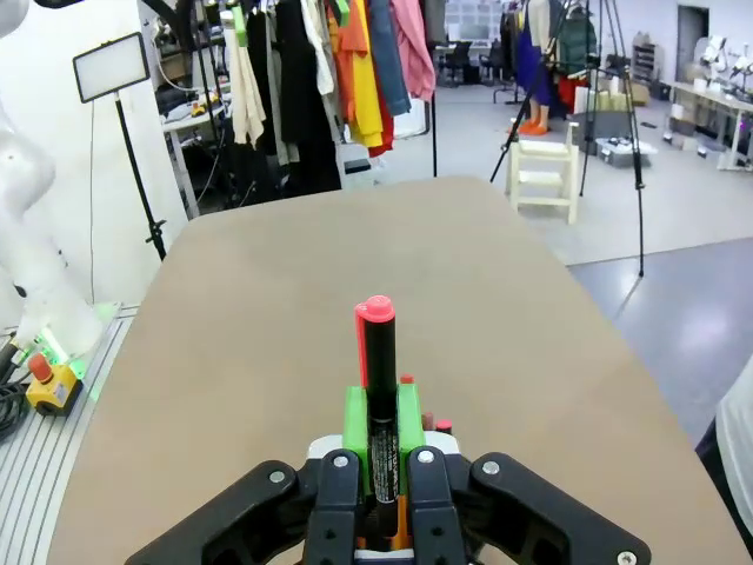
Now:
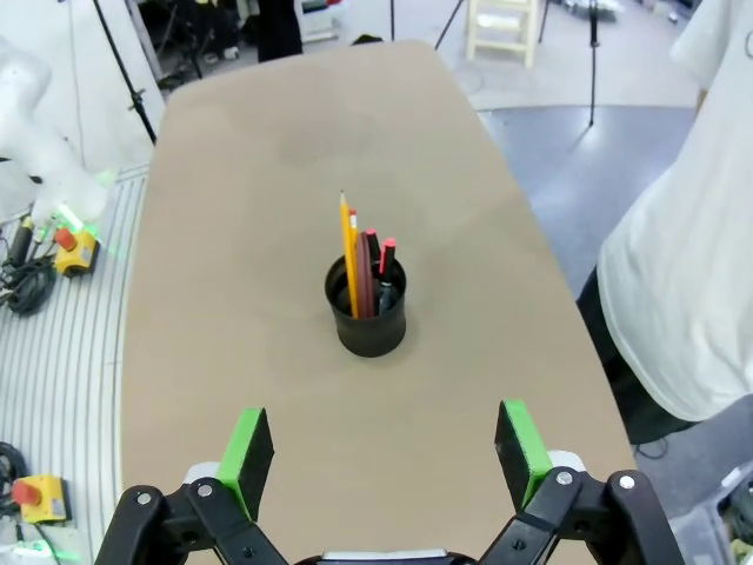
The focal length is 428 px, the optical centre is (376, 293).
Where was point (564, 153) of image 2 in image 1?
[617, 309]
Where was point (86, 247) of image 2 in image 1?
[63, 384]
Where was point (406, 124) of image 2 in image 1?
[465, 265]
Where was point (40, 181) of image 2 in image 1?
[24, 295]
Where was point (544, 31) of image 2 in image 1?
[584, 184]
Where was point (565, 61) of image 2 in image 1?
[607, 213]
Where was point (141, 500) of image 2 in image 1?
on the gripper
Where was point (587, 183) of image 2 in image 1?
[644, 338]
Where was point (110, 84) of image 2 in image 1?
[140, 218]
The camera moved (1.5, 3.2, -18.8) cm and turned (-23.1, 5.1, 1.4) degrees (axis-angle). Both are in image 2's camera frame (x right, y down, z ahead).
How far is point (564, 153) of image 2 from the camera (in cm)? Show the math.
In image 1: (617, 309)
Lens distortion: too large to triangulate
Depth ≈ 198.0 cm
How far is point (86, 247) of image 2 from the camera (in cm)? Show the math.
In image 1: (63, 384)
Lens distortion: too large to triangulate
Depth ≈ 73.1 cm
